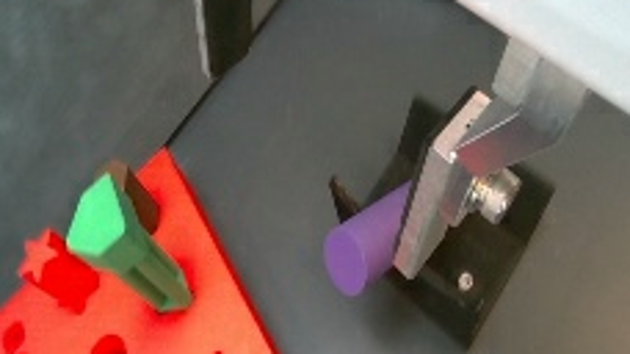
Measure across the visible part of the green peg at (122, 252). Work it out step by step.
Actual span ≈ 9.9 cm
Edges: (80, 200), (167, 308)
Span in the image = √((167 - 80)² + (308 - 200)²) = 139 px
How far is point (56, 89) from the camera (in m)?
0.427
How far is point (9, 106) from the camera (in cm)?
41.5
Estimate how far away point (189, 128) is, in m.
0.475
